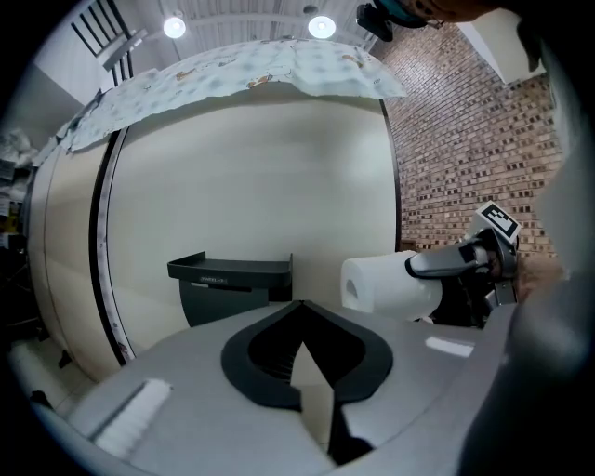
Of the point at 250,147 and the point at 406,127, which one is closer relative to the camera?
the point at 250,147

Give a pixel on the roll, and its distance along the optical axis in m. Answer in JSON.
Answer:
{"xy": [383, 287], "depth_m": 0.124}

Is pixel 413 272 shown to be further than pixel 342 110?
No

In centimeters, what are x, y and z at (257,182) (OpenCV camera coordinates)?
(-7.7, -10.1, 25.4)

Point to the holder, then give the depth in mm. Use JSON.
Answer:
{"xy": [231, 282], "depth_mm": 151}

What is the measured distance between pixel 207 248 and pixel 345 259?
27.2cm

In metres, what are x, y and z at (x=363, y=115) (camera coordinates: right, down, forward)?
(0.159, -0.290, 0.259)

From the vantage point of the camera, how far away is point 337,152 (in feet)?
0.85

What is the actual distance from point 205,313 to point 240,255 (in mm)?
122

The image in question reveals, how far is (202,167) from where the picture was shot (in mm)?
251

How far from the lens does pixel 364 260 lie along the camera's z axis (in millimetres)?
156

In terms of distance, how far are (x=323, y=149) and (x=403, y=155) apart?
88.41 inches

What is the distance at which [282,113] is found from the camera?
10.05 inches

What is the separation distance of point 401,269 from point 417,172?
84.77 inches

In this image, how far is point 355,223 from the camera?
0.26 metres

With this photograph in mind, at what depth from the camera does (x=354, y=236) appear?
0.26 meters

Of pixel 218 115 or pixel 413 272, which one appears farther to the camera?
pixel 218 115

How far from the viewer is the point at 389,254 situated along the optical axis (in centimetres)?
26.2

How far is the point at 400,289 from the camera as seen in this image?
0.12 m
